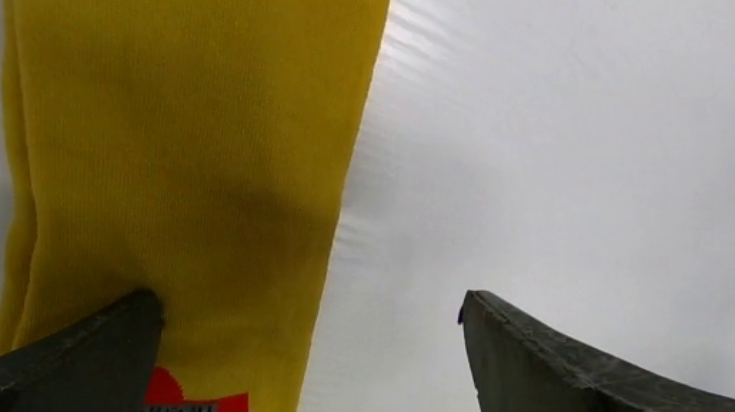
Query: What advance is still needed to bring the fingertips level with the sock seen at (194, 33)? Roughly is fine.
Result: 1 in
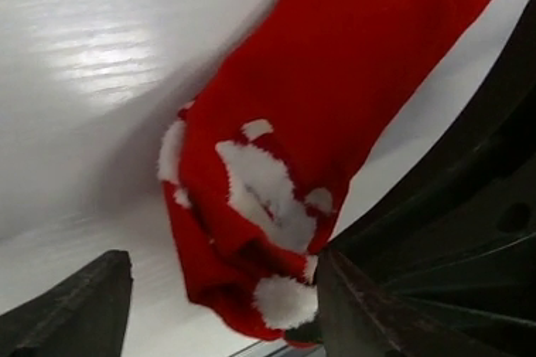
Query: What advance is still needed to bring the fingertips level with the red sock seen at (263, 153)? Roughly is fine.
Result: 2 in
